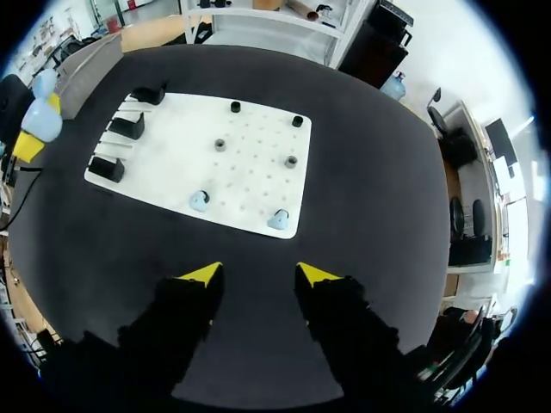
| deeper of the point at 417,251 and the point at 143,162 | the point at 417,251 |
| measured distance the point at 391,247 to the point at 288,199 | 0.164 metres |
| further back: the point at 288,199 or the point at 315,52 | the point at 315,52 |
